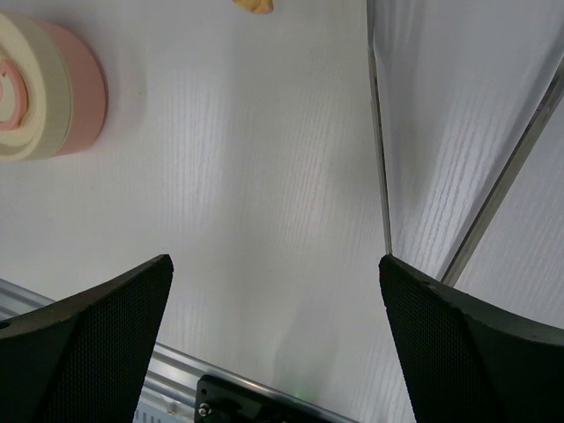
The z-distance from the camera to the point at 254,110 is 10.5 inches.
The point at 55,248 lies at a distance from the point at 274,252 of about 10.6 inches.
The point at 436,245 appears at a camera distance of 9.8 inches.
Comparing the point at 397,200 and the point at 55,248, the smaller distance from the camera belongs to the point at 397,200.
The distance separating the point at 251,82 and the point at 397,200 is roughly 5.5 inches.
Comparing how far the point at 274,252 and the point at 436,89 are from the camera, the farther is the point at 274,252.
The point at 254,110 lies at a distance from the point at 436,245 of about 6.7 inches.
